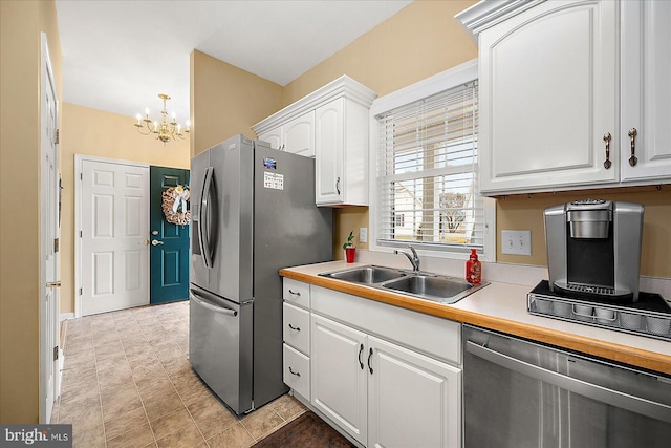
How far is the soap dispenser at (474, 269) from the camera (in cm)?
155.2
